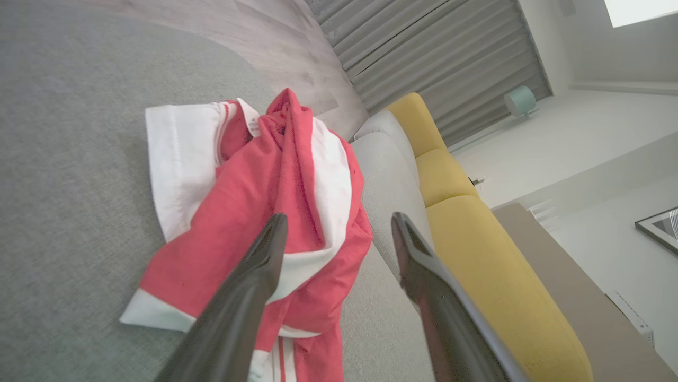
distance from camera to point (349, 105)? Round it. approximately 2.6 m
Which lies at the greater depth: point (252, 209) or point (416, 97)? point (416, 97)
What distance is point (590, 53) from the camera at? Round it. approximately 2.5 m
